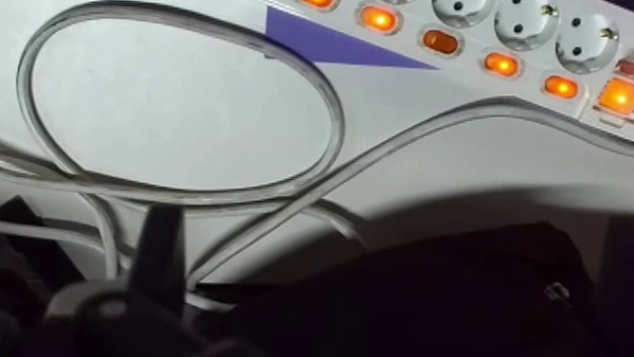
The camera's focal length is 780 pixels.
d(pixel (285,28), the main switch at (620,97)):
219 mm
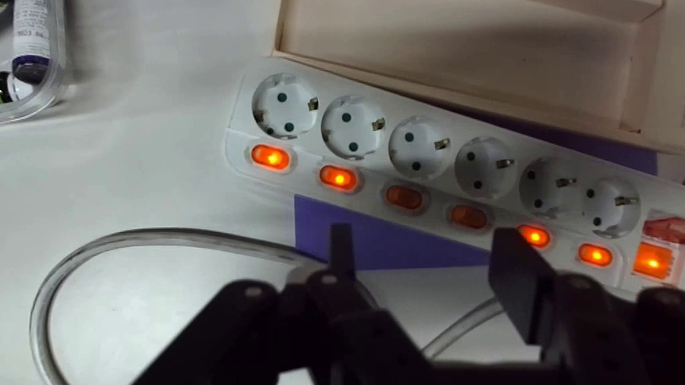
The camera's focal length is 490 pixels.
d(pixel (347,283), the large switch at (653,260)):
275 mm
